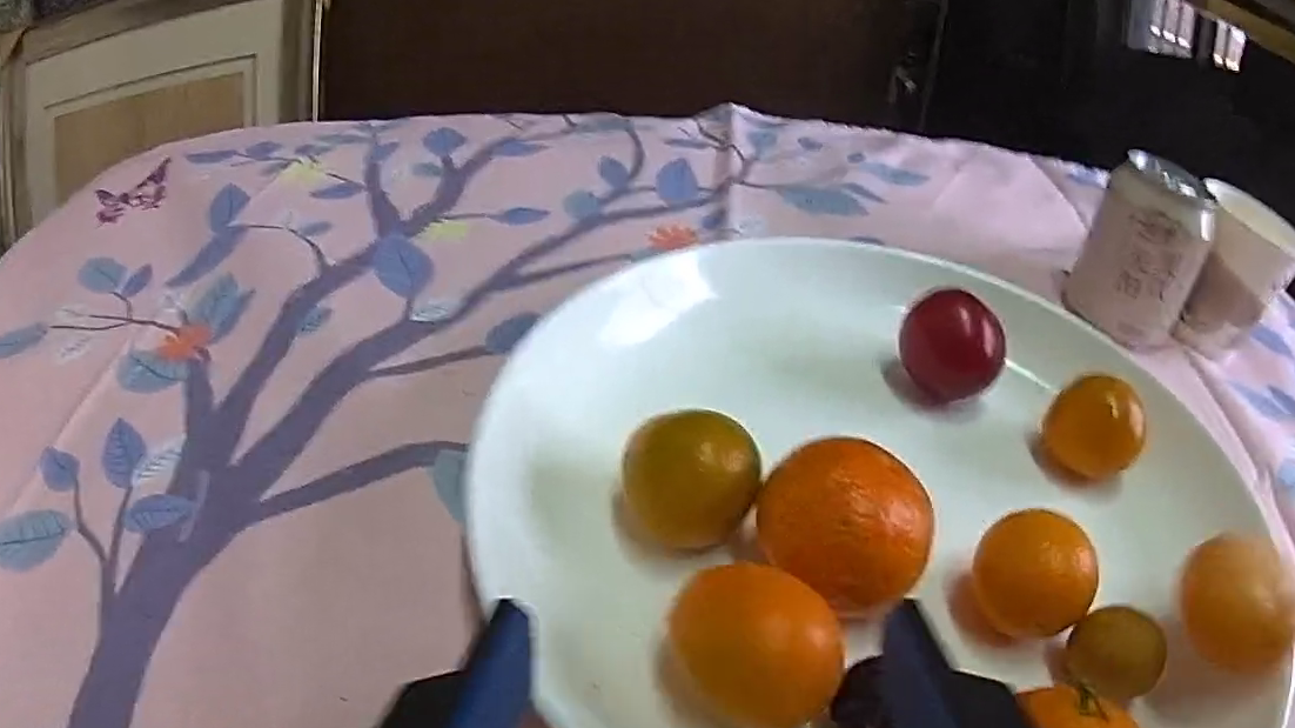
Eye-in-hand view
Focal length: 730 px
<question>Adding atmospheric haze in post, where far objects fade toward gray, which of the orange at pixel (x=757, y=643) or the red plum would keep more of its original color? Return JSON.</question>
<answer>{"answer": "the orange"}</answer>
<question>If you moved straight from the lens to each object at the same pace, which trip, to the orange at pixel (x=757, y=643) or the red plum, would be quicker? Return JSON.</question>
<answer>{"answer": "the orange"}</answer>
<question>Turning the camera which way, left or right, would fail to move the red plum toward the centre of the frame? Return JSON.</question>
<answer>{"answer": "left"}</answer>
